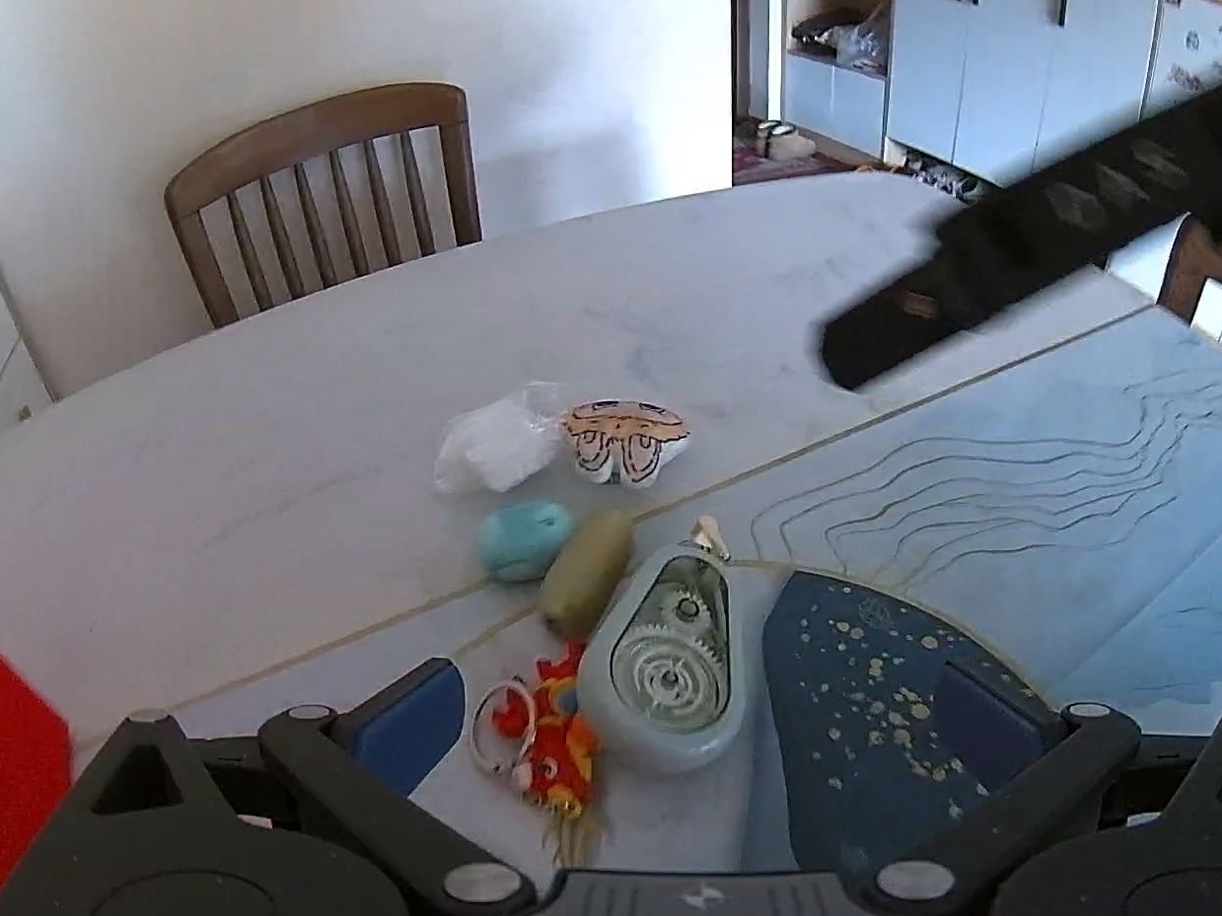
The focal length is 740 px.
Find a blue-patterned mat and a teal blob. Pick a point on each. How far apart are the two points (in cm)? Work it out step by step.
Blue-patterned mat: at (1153, 542), depth ≈ 27.9 cm
Teal blob: at (524, 537), depth ≈ 26.1 cm
Gap in the image plane ≈ 26.2 cm
Depth gap = 27.9 − 26.1 = 1.8 cm
Total distance = √(gap in the image plane² + depth gap²) = √(26.2² + 1.8²) = 26.3 cm
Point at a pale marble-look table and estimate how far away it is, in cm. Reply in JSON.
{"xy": [334, 444], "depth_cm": 33.2}
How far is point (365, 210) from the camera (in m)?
0.968
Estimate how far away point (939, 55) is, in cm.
206.1
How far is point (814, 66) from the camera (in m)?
2.575
